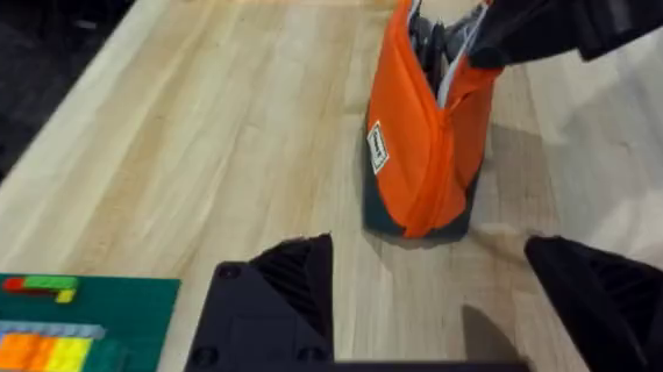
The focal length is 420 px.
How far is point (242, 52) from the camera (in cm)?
45.4
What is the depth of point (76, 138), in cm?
38.0
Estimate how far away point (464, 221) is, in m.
0.31
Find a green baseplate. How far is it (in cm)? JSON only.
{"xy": [126, 303], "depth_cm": 28.7}
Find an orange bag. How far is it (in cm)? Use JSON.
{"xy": [423, 138], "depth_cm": 26.8}
